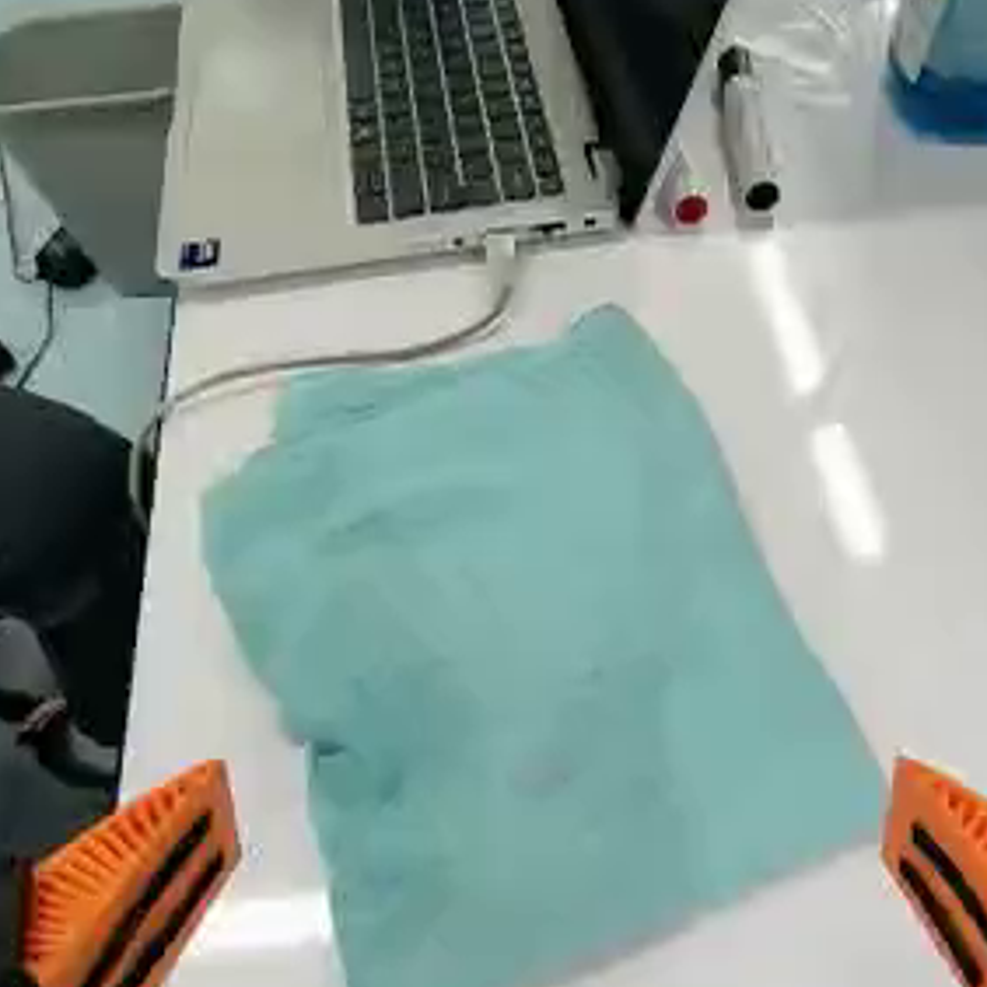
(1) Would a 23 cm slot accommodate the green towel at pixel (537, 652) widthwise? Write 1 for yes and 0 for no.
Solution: 1
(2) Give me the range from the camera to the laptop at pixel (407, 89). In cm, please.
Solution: The estimated depth of the laptop at pixel (407, 89) from the camera is 45.6 cm.
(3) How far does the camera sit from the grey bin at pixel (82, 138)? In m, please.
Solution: The grey bin at pixel (82, 138) sits 1.228 m from the camera.
